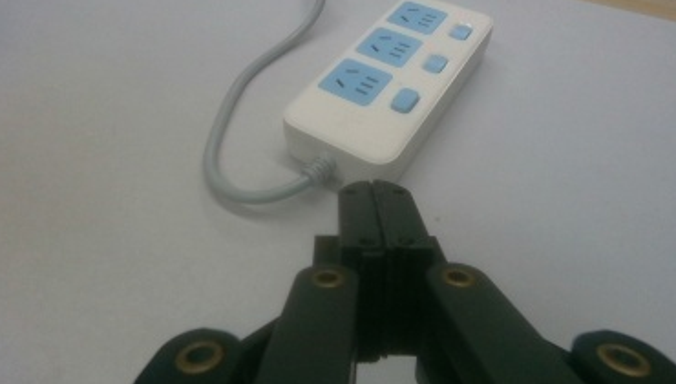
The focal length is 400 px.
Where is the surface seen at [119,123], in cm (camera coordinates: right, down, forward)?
(-14.2, -4.4, 25.5)

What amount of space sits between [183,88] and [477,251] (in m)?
0.219

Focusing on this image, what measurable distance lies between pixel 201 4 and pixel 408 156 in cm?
24.3

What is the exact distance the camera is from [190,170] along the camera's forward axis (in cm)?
23.3

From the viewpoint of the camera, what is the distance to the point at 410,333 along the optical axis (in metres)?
0.082

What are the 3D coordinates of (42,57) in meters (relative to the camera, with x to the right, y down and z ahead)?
(-0.223, -0.101, 0.294)

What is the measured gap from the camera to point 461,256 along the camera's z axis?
7.90 inches

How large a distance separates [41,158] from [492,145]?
0.275m

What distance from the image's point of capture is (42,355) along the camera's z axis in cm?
17.0

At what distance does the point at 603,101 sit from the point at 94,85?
0.355 metres

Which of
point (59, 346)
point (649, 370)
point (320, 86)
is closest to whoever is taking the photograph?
point (649, 370)

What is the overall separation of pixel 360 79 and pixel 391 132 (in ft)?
0.149

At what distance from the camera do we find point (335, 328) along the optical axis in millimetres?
60

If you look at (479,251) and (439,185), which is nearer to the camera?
(479,251)

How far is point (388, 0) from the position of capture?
34.4 centimetres

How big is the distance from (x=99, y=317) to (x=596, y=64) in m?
0.357

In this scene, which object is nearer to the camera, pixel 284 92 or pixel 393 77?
pixel 393 77

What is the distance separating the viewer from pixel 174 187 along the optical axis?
0.225 m

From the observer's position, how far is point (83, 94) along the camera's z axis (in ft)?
0.889

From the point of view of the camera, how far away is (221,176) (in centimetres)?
22.9

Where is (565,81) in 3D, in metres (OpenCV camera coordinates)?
(0.163, -0.079, 0.282)

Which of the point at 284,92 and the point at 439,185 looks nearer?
the point at 439,185

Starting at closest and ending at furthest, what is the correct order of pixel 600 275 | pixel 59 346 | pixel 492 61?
pixel 59 346, pixel 600 275, pixel 492 61
